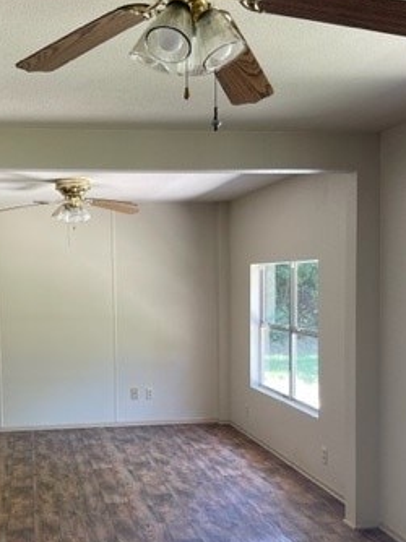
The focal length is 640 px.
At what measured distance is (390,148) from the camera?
4052 mm

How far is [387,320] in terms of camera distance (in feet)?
13.2

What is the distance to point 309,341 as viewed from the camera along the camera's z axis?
545 cm

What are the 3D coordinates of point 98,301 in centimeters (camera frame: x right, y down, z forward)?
(-115, 33, 700)

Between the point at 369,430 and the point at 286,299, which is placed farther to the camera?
the point at 286,299

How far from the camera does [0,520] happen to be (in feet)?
13.4

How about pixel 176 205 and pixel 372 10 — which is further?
pixel 176 205

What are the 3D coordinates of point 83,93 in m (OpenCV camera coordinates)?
(-0.55, -0.81, 3.01)

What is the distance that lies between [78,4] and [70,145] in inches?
68.1

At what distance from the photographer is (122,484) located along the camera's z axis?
4919 millimetres

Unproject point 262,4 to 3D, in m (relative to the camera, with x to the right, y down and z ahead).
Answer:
(0.13, -0.59, 1.54)

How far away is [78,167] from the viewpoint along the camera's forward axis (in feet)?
12.2

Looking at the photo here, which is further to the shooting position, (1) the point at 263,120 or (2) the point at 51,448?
(2) the point at 51,448

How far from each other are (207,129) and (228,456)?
3.16 meters

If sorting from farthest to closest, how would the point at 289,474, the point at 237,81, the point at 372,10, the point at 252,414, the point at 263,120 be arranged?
1. the point at 252,414
2. the point at 289,474
3. the point at 263,120
4. the point at 237,81
5. the point at 372,10

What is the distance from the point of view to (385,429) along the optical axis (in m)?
4.02

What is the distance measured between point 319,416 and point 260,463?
0.86m

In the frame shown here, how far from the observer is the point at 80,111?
3.33 m

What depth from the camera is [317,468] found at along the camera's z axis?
5001mm

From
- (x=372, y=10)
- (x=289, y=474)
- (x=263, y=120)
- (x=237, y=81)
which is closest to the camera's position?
(x=372, y=10)

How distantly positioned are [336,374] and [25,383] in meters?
3.54

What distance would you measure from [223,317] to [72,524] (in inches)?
144

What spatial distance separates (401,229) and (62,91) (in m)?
2.09
